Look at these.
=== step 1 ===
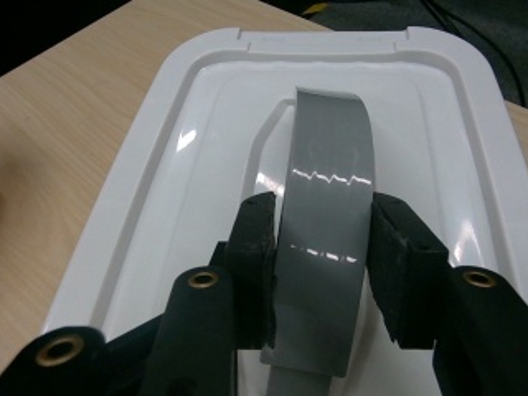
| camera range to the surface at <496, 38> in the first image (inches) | 52.4 |
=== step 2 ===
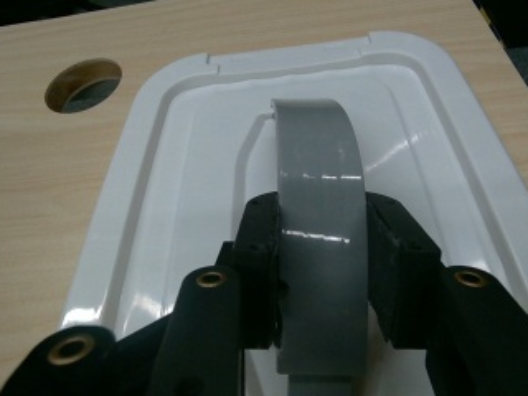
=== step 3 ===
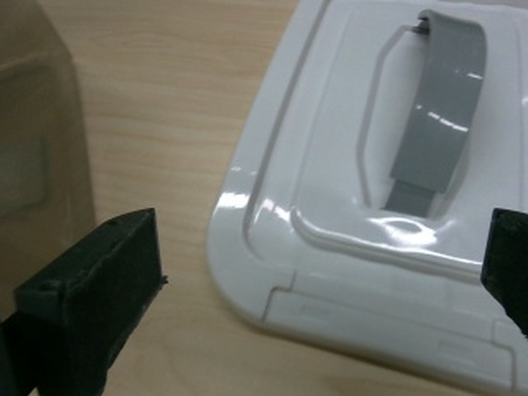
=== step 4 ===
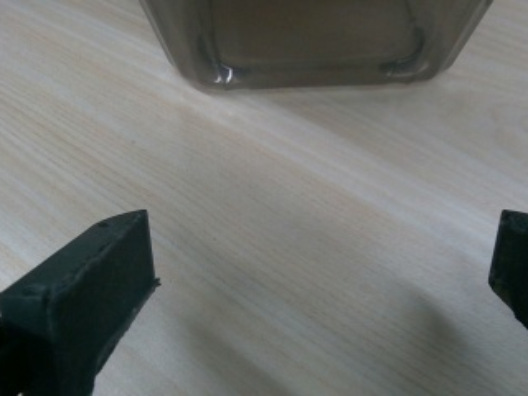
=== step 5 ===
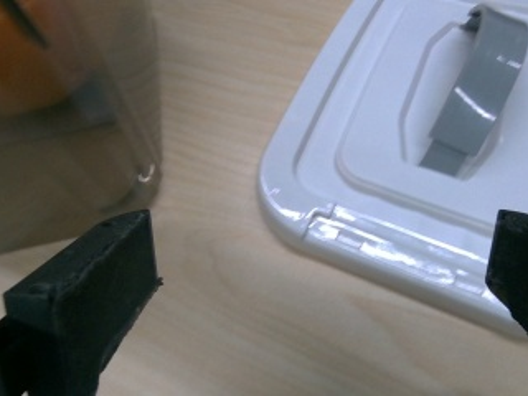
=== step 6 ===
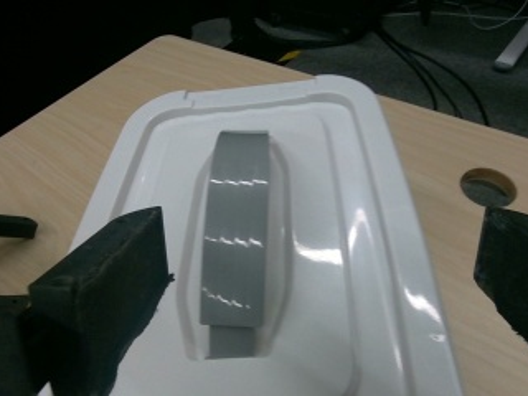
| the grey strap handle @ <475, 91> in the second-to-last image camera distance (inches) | 6.4 |
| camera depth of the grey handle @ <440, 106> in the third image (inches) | 5.6 |
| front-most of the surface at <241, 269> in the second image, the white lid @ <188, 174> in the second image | surface at <241, 269> in the second image |
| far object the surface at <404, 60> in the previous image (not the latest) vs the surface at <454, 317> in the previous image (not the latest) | surface at <404, 60> in the previous image (not the latest) |
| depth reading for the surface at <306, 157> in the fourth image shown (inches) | 5.4 |
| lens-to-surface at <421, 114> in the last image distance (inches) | 15.8 |
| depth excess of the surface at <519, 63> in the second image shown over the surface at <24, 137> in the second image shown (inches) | 32.3 |
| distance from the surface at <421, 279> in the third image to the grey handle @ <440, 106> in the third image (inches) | 2.9 |
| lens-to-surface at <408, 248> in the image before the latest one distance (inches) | 6.5 |
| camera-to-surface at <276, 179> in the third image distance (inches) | 7.3 |
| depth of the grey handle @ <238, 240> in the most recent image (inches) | 5.9 |
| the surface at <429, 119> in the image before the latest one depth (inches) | 8.0 |
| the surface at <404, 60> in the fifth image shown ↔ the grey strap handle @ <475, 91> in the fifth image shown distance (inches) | 3.1 |
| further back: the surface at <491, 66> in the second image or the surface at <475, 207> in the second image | surface at <491, 66> in the second image |
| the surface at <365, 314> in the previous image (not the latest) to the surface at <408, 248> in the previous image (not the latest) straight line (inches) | 1.5 |
